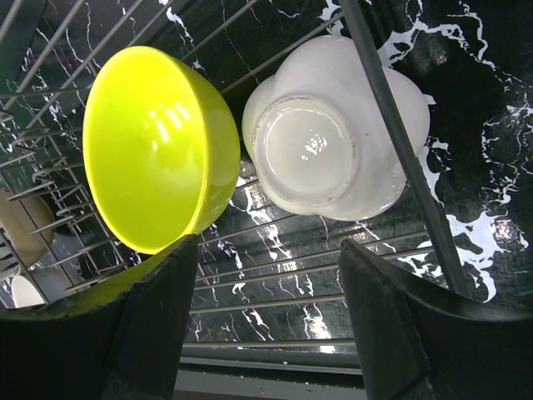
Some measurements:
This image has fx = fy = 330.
<question>lateral offset of the dish rack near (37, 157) from the gripper fingers in cm?</question>
<answer>Close to 27 cm left.</answer>
<question>Which direction, left or right, aligns the end effector with the yellow-green bowl near (161, 149)?</question>
<answer>Easy: left.</answer>
<question>Can you tell how far the yellow-green bowl near (161, 149) is from the camera in cm?</question>
<answer>I'd estimate 22 cm.</answer>
<question>Which way is the white bowl near (319, 145) from the gripper, left or right?</question>
<answer>I'd say right.</answer>
